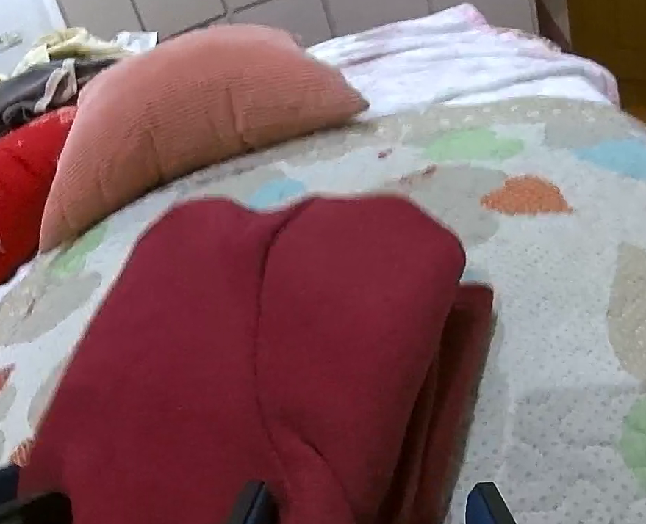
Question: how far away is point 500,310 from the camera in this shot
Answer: 209 mm

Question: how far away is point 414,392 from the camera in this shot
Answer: 134 mm

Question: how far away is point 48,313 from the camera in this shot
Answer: 403 mm

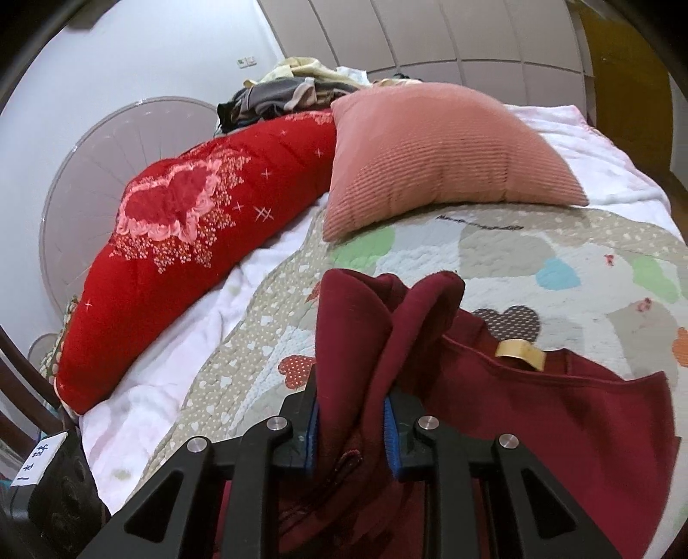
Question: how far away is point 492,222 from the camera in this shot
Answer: 304 mm

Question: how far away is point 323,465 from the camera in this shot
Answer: 78 mm

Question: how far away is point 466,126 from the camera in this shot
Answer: 269 mm

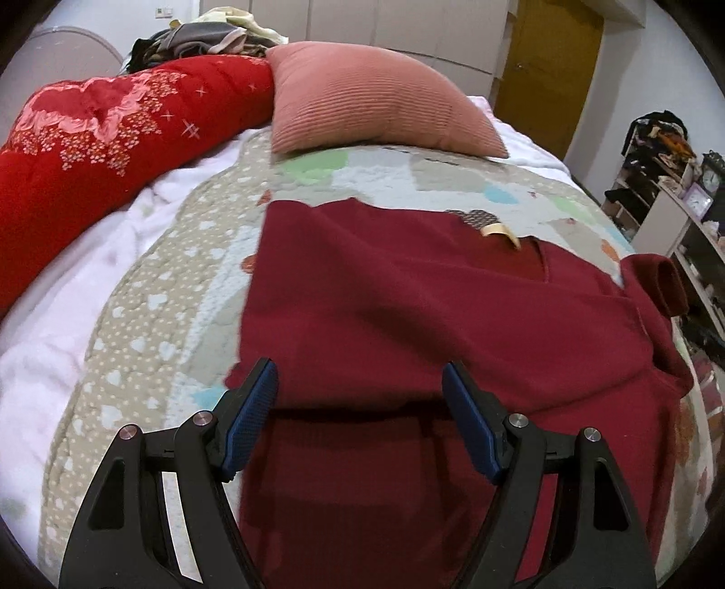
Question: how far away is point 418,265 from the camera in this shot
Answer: 201 mm

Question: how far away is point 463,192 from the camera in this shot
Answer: 323 mm

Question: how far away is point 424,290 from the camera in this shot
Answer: 178 mm

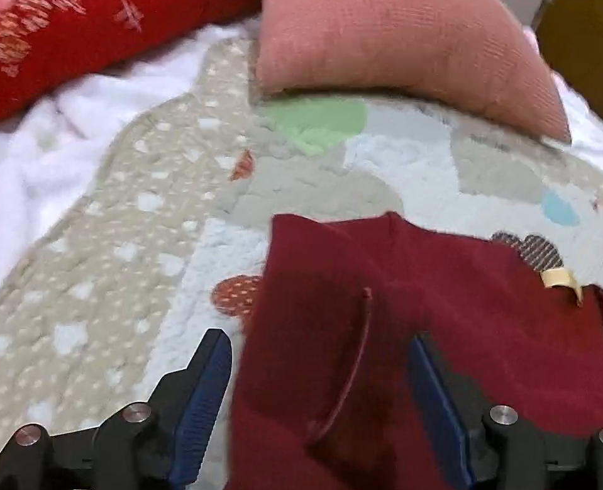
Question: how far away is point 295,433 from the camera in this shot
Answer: 136 mm

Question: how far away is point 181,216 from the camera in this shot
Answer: 221 mm

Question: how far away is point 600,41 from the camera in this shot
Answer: 1812 mm

